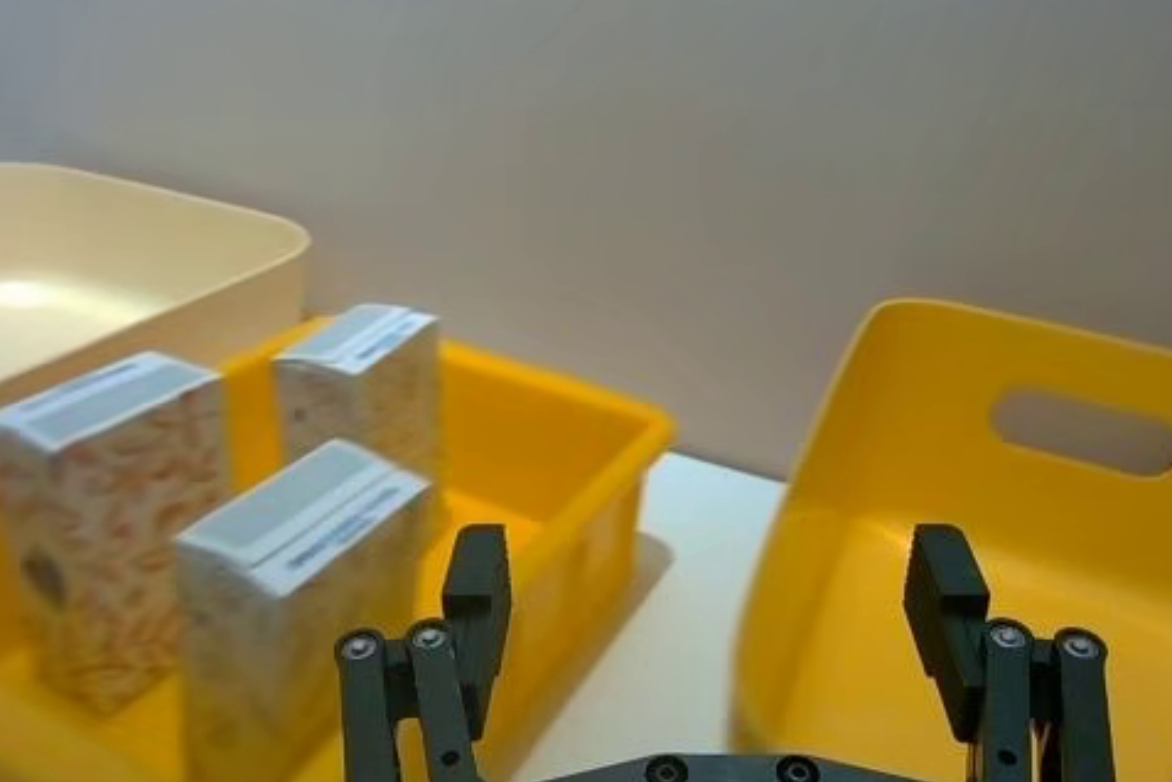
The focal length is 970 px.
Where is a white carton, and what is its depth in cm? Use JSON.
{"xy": [111, 461], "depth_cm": 28.4}
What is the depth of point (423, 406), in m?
0.38
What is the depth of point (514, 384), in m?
0.41
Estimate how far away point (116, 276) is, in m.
0.58
